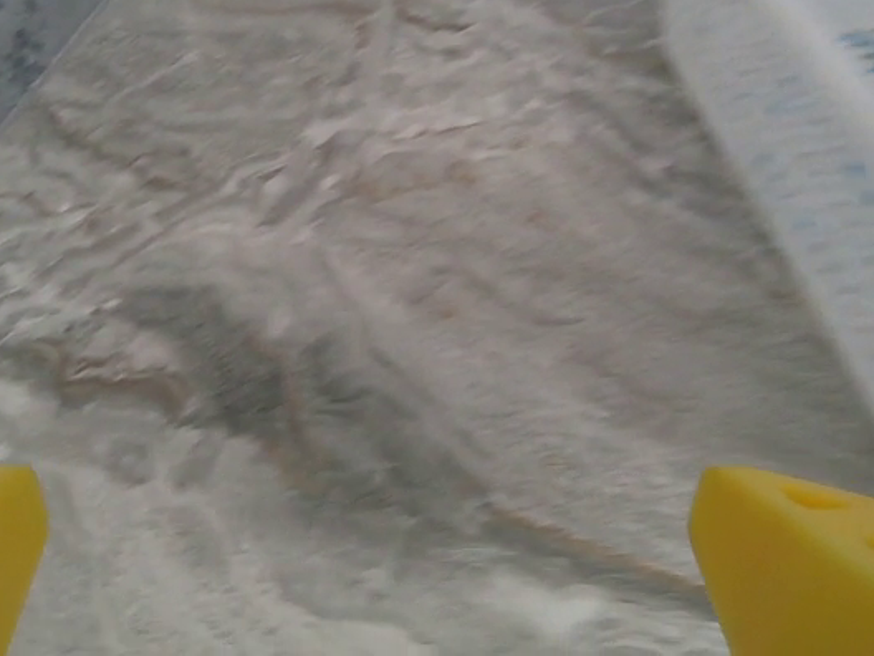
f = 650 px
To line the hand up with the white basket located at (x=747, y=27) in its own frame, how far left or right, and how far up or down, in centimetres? right: 13.1 centimeters and up: 4.8 centimeters
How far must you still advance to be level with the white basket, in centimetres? 16.6 centimeters
